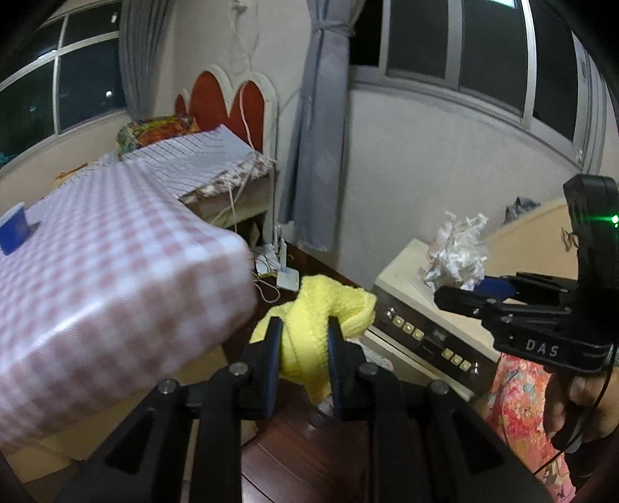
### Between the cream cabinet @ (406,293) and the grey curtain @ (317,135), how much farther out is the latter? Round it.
13 centimeters.

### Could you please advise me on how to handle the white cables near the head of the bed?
Lift them gently without tugging, so that nothing connected to them is pulled loose.

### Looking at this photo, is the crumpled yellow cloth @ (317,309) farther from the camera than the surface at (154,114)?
No.

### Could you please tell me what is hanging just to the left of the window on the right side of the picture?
A grey curtain

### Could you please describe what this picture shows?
A gripper holds a yellow cloth in a bedroom with a checked-covered bed, curtained windows and a second, hand-held gripper on the right.

